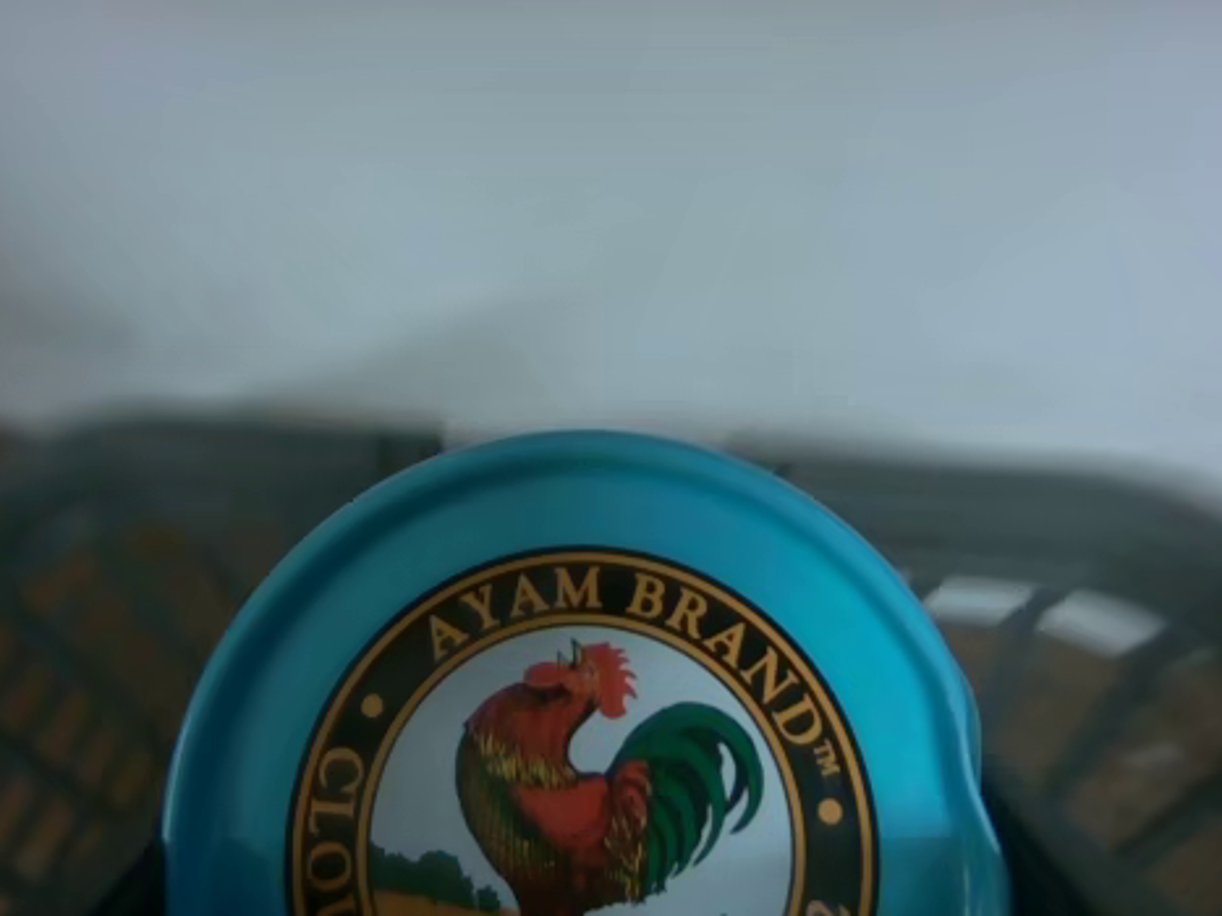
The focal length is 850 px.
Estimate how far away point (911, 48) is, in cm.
32.9
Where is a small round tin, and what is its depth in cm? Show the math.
Pixel: (584, 718)
Opposite edges: (200, 687), (964, 687)
Apparent size = 964 - 200 = 764 px
True size ≈ 6.5 cm
Distance from the camera = focal length × true size / apparent size = 850 × 6.5 / 764 = 7.2 cm
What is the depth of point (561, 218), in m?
0.43
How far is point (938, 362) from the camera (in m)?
0.42
